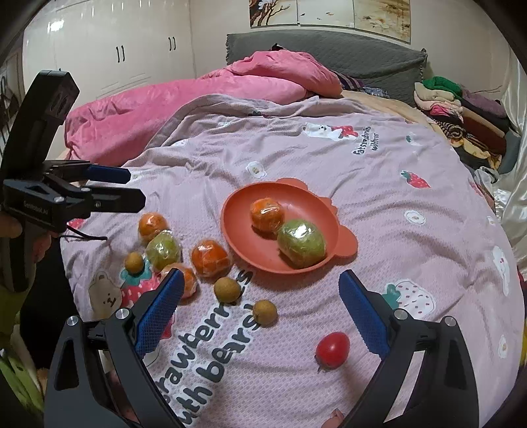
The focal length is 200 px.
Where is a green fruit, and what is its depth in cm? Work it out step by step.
Pixel: (300, 239)
Edge pixels: (286, 255), (318, 229)
Apparent size = √((318 - 286)² + (255 - 229)²) = 41 px
Real size ≈ 4.2 cm
Depth = focal length · real size / apparent size = 200 · 4.2 / 41 = 20.5 cm
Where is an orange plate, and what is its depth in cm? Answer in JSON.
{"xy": [260, 252], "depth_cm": 22.7}
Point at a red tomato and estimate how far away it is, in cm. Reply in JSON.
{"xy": [332, 353], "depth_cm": 12.8}
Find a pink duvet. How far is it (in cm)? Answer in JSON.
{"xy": [108, 131], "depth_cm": 38.2}
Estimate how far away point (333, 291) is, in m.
0.177
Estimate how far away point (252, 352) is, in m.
0.146
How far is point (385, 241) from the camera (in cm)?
21.0
